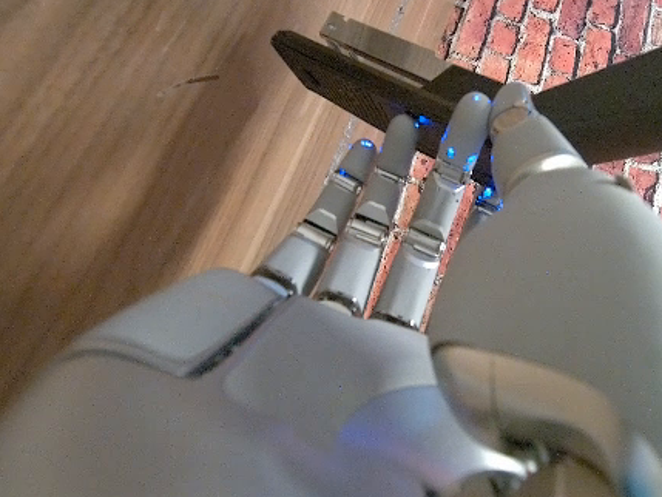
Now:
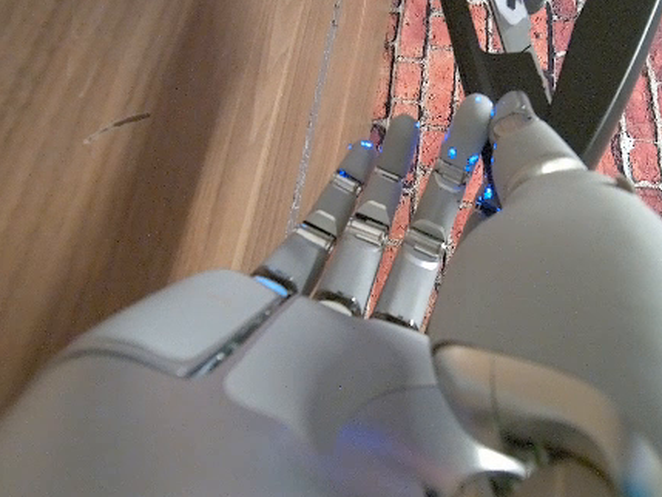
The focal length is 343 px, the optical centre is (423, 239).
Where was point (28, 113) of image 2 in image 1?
[117, 61]
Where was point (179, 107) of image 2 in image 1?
[245, 72]
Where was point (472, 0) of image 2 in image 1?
[539, 14]
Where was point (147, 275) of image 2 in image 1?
[184, 226]
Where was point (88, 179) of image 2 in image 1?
[154, 130]
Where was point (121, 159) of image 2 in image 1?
[185, 115]
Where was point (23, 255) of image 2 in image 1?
[86, 191]
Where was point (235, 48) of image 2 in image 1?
[306, 23]
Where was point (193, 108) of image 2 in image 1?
[257, 76]
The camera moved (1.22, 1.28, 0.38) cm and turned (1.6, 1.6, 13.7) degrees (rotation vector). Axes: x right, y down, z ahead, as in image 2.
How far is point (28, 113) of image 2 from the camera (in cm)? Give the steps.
Match in image 1: (117, 61)
Lens distortion: small, but non-square pixels can throw off triangulation
Depth ≈ 12.3 cm
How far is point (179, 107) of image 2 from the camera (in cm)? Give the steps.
Match in image 1: (245, 72)
Lens distortion: small, but non-square pixels can throw off triangulation
Depth ≈ 19.5 cm
